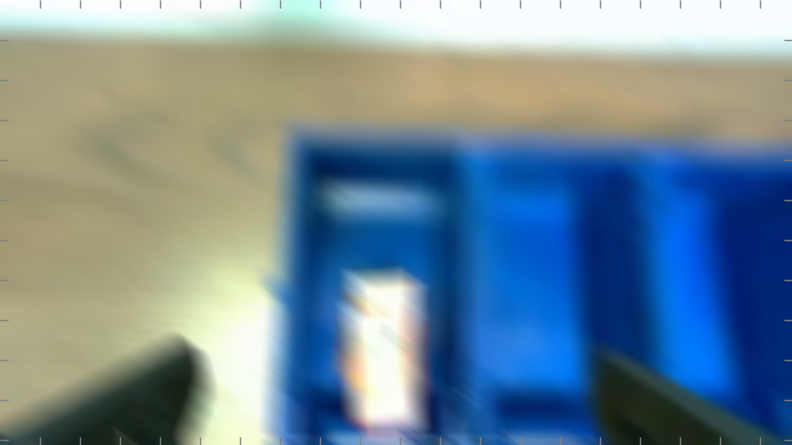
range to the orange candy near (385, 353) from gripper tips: 13 centimetres
